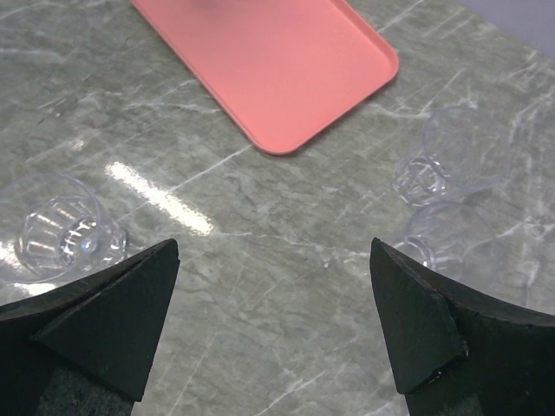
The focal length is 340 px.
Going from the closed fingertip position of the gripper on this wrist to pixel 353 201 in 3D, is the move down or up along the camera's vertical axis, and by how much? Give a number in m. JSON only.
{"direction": "up", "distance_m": 0.024}

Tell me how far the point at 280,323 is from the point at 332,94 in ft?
0.88

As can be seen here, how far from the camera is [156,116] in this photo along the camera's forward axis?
378 mm

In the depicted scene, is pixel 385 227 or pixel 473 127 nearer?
pixel 385 227

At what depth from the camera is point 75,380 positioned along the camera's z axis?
0.08 metres

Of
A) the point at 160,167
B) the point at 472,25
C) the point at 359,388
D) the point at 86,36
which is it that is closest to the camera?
the point at 359,388

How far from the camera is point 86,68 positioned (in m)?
0.39

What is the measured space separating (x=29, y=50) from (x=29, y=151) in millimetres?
127

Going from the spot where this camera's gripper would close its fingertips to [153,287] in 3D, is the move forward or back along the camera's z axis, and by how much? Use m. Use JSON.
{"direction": "back", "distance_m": 0.028}

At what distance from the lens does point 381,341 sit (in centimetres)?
33.7

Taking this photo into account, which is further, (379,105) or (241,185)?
(379,105)

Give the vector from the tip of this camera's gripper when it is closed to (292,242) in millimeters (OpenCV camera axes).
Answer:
(14, 19, 206)

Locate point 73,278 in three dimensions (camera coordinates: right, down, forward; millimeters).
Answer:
(-200, 69, 321)

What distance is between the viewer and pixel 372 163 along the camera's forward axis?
39.1 centimetres

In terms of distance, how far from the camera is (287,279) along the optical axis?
0.34 meters

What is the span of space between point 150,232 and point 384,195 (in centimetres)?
25.3

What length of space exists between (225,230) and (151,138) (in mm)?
132

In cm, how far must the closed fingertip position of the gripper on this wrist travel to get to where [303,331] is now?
21.1

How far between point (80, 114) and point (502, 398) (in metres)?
0.43

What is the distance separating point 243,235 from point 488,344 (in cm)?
30.0

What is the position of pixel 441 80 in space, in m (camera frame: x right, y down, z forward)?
(0.203, -0.163, 0.437)

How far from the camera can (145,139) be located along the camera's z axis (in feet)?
1.21

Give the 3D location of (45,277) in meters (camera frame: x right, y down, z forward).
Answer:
(-0.226, 0.068, 0.319)

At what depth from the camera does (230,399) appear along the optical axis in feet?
1.01

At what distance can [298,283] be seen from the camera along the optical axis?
34.4cm

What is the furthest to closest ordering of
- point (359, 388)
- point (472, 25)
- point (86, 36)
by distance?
point (472, 25)
point (86, 36)
point (359, 388)

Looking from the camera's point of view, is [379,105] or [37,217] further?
[379,105]
